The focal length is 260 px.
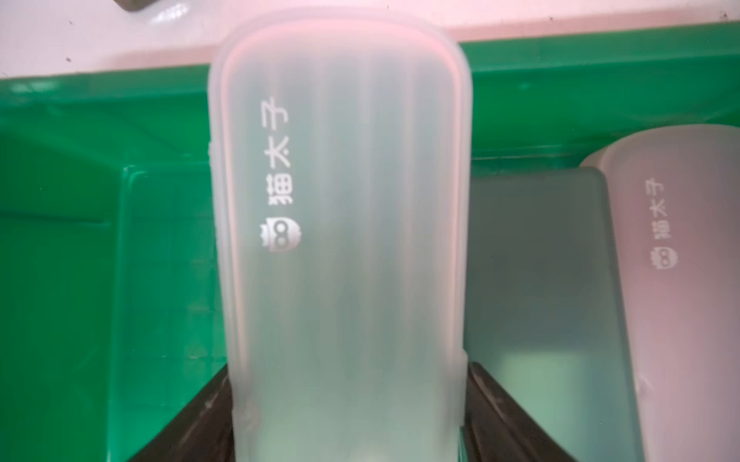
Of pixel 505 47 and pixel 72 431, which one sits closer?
pixel 505 47

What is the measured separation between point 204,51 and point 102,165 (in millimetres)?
89

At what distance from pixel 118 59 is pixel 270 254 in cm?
19.7

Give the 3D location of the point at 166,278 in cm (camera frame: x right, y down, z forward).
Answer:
(-11.5, 2.6, 15.3)

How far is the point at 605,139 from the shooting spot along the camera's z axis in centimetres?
13.4

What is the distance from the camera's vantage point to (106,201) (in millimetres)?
153

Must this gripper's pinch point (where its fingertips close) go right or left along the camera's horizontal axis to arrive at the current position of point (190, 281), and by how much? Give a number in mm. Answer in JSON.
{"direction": "left", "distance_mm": 101}

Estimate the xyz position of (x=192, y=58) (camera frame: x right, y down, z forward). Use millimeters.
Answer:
(-108, -103, 166)

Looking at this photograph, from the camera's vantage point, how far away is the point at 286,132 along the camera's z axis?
0.073 metres

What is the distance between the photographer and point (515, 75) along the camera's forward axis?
9.1 cm

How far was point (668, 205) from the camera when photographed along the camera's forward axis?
0.378 feet

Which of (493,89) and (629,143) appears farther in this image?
(629,143)

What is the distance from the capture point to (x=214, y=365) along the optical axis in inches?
5.82

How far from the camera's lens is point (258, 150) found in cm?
7.4

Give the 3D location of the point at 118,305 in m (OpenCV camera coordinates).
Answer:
(-0.145, 0.042, 0.155)

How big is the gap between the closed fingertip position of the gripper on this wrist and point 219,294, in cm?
10.1

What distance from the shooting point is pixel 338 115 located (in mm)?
75

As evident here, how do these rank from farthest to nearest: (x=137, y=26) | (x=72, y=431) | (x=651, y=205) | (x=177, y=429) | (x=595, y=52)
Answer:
(x=137, y=26)
(x=72, y=431)
(x=651, y=205)
(x=595, y=52)
(x=177, y=429)

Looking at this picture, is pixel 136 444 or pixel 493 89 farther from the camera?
pixel 136 444

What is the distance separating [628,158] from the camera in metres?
0.119

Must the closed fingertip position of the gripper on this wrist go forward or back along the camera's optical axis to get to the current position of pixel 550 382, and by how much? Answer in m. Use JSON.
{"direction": "forward", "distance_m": 0.019}

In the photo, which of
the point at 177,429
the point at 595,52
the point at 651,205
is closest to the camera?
the point at 177,429

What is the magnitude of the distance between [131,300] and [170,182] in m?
0.070

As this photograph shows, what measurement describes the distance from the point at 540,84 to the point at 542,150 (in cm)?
5.8

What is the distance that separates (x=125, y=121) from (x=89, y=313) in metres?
0.105

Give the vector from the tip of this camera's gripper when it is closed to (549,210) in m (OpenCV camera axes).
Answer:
(0.086, -0.059, 0.024)

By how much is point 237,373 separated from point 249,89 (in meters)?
0.077
